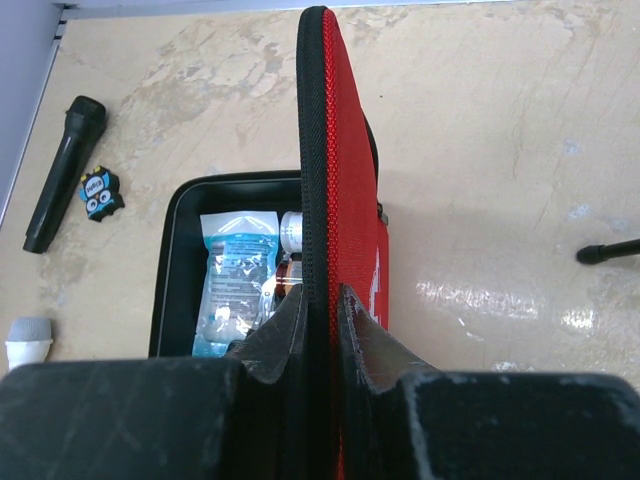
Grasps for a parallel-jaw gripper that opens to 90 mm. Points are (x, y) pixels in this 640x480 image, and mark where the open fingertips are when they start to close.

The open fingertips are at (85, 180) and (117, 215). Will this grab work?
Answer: Yes

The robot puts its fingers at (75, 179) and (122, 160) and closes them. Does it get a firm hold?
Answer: No

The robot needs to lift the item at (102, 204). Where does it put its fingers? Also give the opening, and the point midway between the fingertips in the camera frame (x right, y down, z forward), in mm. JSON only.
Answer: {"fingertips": [[84, 207], [125, 178]], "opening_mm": 76, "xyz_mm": [-315, -75, 551]}

